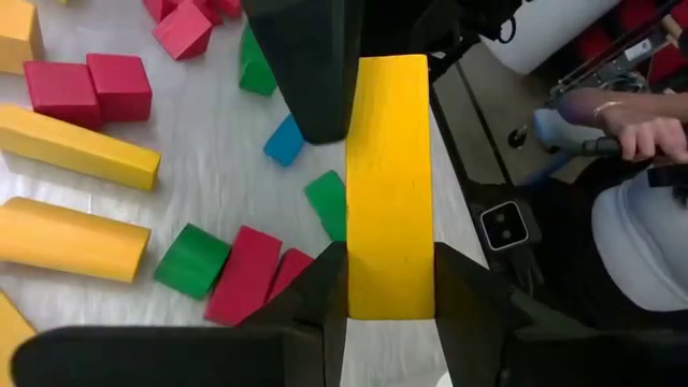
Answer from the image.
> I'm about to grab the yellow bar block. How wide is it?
roughly 2.4 cm
